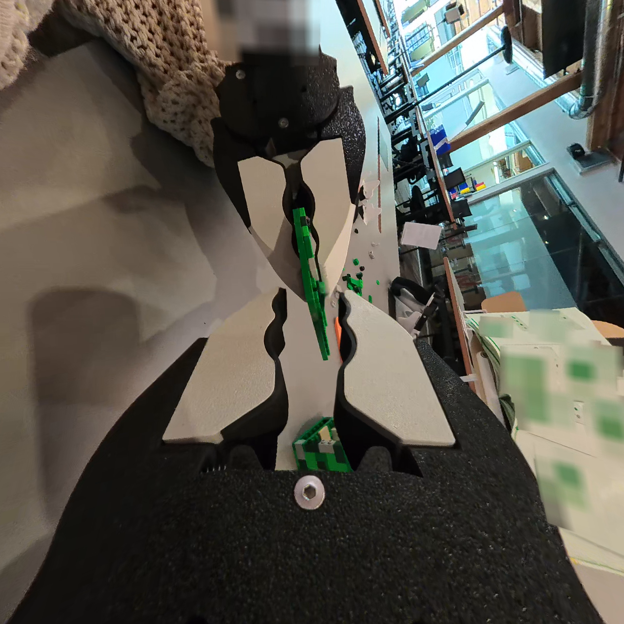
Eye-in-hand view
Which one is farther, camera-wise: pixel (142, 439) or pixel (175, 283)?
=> pixel (175, 283)
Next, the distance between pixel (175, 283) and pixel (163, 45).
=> around 17.8 centimeters
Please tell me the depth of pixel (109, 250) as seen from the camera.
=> around 17.3 centimeters
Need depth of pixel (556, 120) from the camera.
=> around 475.4 centimeters
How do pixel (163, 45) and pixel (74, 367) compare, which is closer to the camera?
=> pixel (74, 367)
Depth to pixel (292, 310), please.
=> around 31.9 centimeters
